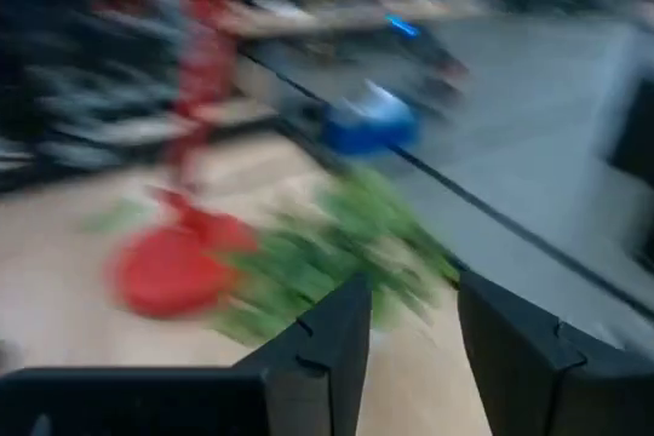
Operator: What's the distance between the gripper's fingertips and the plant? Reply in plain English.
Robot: Measured from the fingertips, the plant is 15.1 centimeters away.
